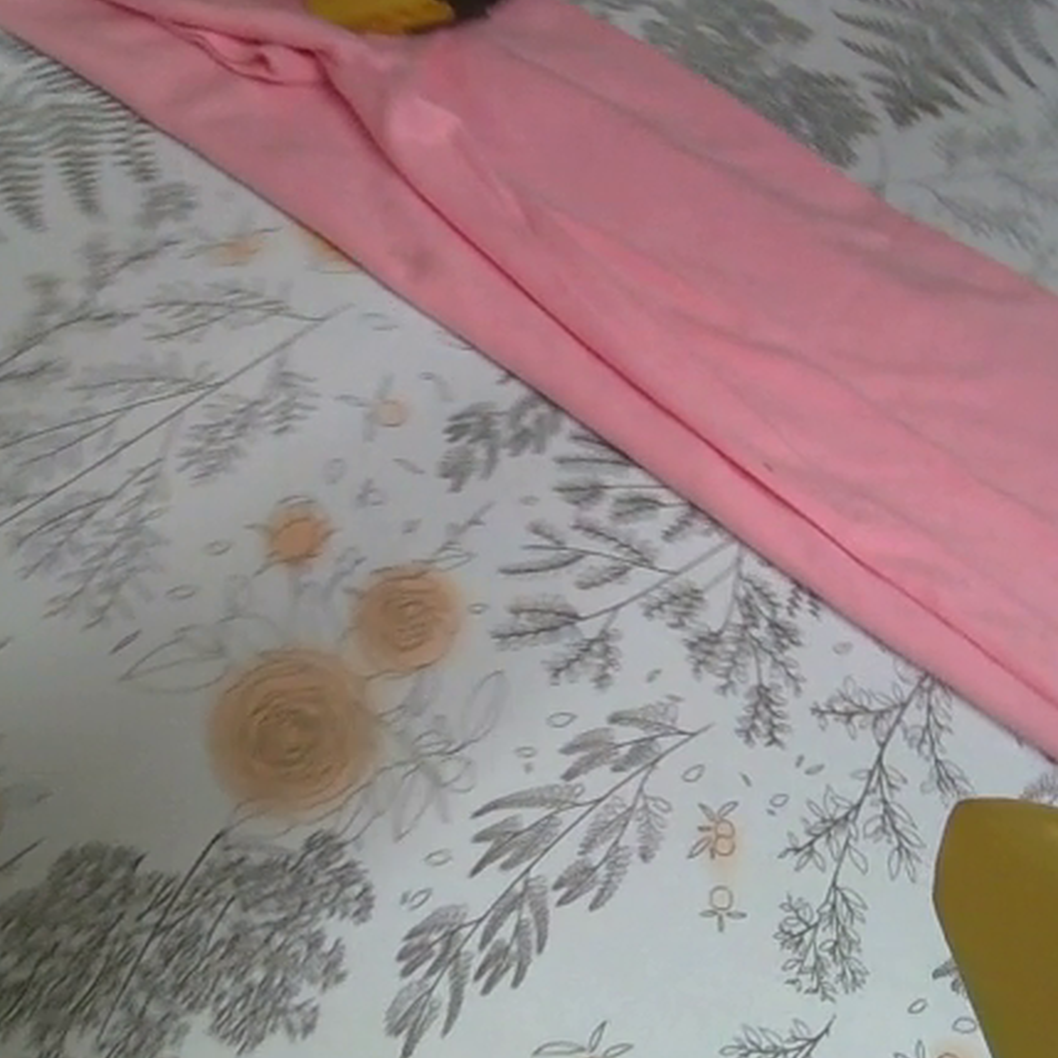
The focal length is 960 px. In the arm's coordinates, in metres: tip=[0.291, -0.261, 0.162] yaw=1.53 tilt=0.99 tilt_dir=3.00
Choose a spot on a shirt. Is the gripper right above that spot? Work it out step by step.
Shirt: pixel (753, 326)
Spot straight below the gripper: (360, 968)
Offset right in the image ≈ 0.122 m
Offset up in the image ≈ 0.191 m
Image right, in the arm's axes = (cos(yaw), sin(yaw)) = (cos(1.53), sin(1.53)) = (0.041, 0.999)
Image up, in the arm's axes = (-sin(yaw), cos(yaw)) = (-0.999, 0.041)
Move = offset right × image right + offset up × image up = 0.122 × (0.041, 0.999) + 0.191 × (-0.999, 0.041) = (-0.186, 0.130) m
Target = tip + move = (0.291, -0.261) + (-0.186, 0.130) = (0.105, -0.131) m
Distance to move = √((-0.186)² + 0.130²) = 0.227 m
Lined up (within 0.02 m)? 0.227 ≥ 0.02, so no
